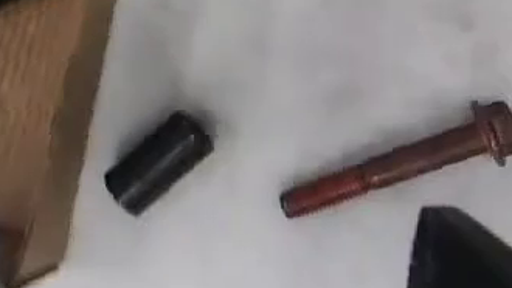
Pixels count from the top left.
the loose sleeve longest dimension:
4 cm
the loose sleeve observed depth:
25 cm
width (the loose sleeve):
2 cm
